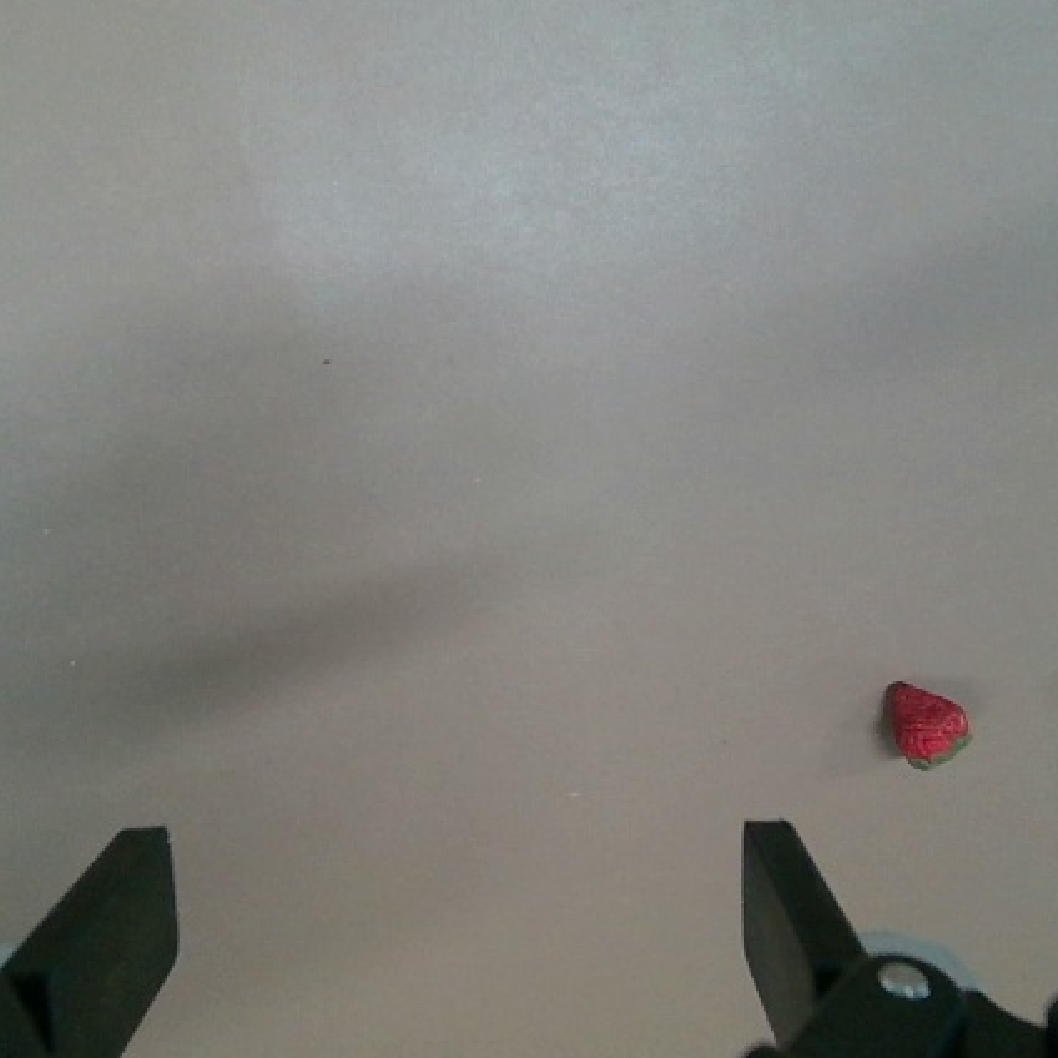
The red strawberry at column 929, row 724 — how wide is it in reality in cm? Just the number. 3.1
